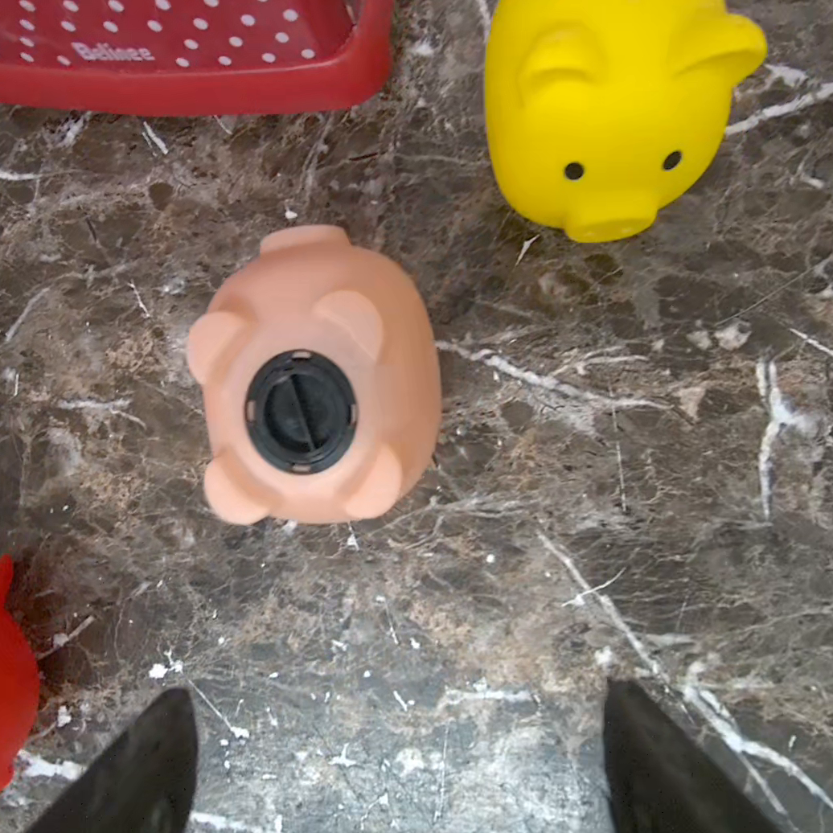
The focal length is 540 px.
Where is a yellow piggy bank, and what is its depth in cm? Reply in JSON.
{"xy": [623, 53], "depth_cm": 18.9}
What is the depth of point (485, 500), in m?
0.281
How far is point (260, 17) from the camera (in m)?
0.252
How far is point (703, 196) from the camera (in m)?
0.279
